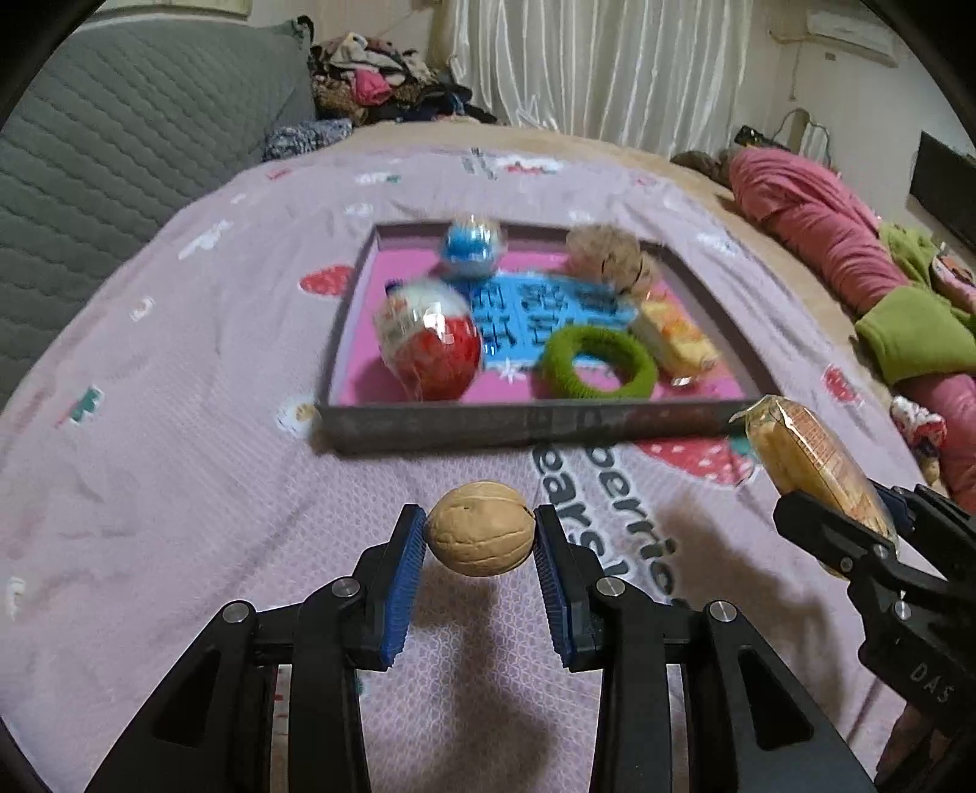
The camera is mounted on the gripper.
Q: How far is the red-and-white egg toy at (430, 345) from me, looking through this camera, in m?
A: 0.173 meters
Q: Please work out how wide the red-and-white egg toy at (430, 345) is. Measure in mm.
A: 49 millimeters
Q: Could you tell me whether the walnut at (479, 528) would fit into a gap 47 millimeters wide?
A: Yes
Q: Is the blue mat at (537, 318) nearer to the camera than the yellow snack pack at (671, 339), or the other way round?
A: The yellow snack pack
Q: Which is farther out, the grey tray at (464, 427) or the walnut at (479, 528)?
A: The grey tray
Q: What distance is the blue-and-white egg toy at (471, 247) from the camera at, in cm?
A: 27.1 centimeters
